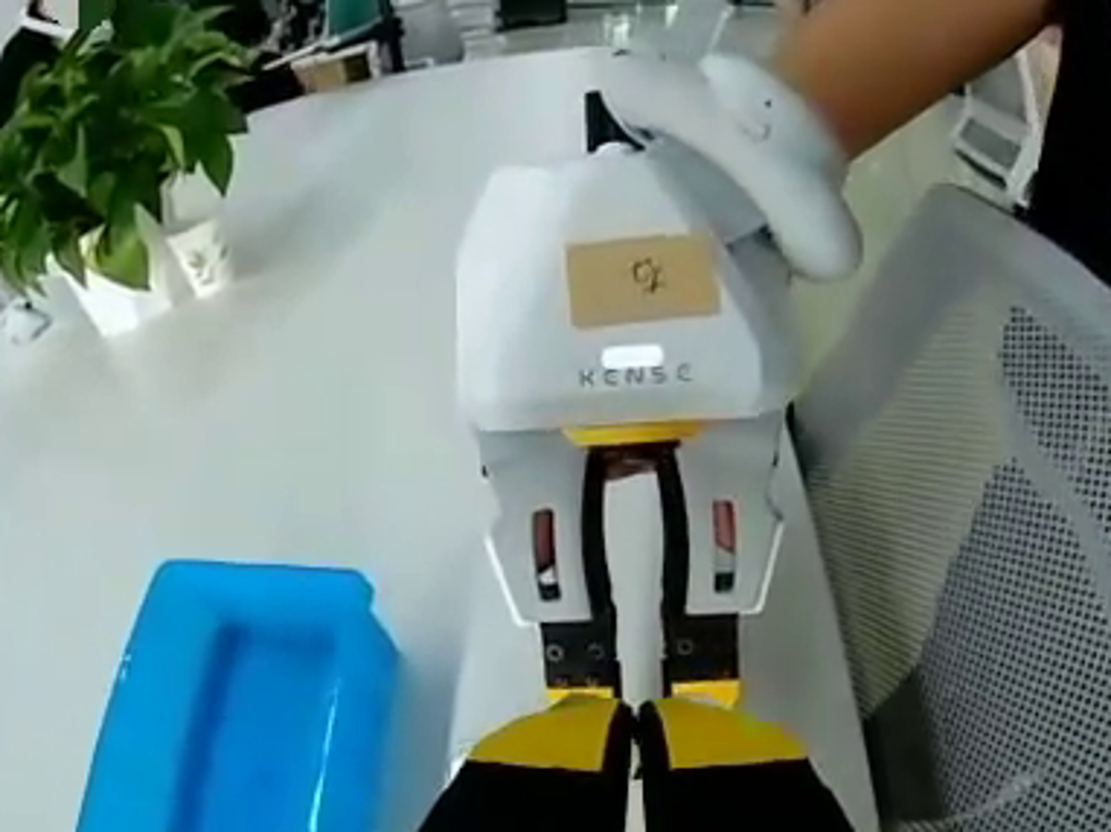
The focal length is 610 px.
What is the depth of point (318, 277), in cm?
51.7
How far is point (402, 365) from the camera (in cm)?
40.7
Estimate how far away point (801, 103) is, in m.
0.095
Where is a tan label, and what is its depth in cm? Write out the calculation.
Position in the image: (655, 274)
Opposite edges: (568, 287), (712, 272)
Size in pixels = sqrt((712 - 568)^2 + (287 - 272)^2) = 145 px
Physical size ≈ 2.4 cm
Distance from the camera = focal length * physical size / size in pixels = 610 * 2.4 / 145 = 10.1 cm
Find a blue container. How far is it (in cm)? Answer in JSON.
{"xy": [242, 746], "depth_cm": 20.7}
